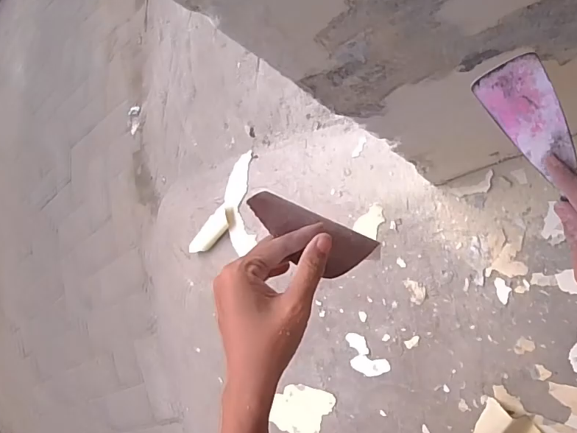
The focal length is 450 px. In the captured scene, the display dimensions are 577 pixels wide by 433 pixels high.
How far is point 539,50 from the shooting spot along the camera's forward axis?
27.1 cm

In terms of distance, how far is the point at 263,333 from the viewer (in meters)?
0.30

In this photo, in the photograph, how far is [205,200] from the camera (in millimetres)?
903

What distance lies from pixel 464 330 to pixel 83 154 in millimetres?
1179

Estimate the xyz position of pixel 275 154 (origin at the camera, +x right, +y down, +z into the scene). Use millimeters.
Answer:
(-27, -111, 825)

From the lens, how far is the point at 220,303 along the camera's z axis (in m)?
0.32

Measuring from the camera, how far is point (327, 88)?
282 millimetres

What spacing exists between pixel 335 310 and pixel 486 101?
1.508 feet

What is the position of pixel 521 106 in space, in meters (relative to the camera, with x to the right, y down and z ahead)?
(0.147, -0.077, 0.263)

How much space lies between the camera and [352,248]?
0.39 meters

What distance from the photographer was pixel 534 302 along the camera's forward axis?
1.658 ft

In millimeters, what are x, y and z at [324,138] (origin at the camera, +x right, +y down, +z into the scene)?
(57, -132, 770)

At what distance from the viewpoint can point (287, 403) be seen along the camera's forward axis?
2.351ft

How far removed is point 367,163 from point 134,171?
682 mm

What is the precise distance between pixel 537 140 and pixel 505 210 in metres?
0.29

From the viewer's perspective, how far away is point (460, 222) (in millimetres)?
566
